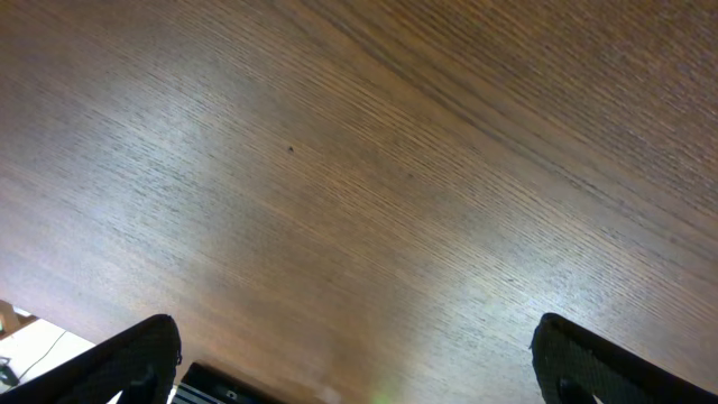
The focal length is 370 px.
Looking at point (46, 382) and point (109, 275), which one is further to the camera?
point (109, 275)

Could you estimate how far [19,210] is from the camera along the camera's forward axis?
279mm

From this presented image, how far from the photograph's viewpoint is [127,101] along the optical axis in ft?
0.680

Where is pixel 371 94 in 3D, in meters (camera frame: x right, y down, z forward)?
(0.005, -0.052, 0.176)

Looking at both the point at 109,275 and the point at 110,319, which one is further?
the point at 110,319

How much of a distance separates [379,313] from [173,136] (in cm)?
17.5

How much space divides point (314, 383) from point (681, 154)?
0.304m

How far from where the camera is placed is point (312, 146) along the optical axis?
0.647 ft

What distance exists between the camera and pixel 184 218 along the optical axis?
0.246 m

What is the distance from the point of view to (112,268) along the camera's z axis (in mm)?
293

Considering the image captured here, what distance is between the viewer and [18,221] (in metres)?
0.287

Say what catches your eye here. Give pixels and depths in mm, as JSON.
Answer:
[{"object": "black strip", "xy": [224, 386], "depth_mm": 340}]

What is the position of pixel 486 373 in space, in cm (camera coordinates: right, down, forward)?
(9.2, 12.5, 26.6)

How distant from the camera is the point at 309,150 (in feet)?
0.653

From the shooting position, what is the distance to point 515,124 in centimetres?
16.9

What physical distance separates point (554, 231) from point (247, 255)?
0.633 feet

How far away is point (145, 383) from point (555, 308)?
0.721 ft

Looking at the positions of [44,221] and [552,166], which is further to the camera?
[44,221]
